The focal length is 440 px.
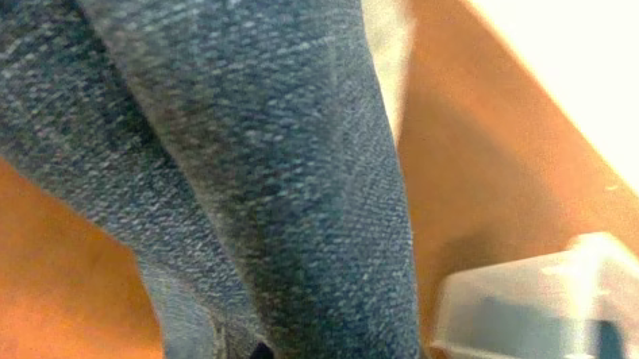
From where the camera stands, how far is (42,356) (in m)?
0.231

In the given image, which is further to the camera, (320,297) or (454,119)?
(454,119)

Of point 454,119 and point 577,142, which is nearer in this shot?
point 454,119

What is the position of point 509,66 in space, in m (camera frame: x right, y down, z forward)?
(0.241, -0.143, 0.542)

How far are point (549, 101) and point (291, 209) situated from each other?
2.018ft

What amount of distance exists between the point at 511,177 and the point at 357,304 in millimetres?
474

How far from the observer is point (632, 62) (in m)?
0.493

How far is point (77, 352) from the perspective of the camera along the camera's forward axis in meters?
0.239

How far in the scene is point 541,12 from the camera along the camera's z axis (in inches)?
19.26

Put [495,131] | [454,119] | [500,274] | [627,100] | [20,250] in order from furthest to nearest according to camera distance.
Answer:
[627,100], [495,131], [454,119], [500,274], [20,250]

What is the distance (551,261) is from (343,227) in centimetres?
27.0

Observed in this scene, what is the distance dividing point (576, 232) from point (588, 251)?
0.270 metres

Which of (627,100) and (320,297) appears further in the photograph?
(627,100)

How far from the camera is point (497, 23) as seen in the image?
522mm

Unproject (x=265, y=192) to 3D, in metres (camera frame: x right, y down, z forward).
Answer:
(-0.007, 0.002, 0.061)

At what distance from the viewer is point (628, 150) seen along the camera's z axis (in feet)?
1.984

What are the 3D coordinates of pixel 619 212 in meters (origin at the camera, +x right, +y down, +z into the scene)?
(0.443, 0.049, 0.618)

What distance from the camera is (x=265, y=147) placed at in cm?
5.9

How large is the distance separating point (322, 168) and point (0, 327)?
23.9 centimetres

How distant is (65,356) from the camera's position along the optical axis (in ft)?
0.773

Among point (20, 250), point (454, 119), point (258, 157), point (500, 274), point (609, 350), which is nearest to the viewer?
point (258, 157)

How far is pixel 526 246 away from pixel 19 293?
455 mm

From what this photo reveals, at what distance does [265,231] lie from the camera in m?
0.063
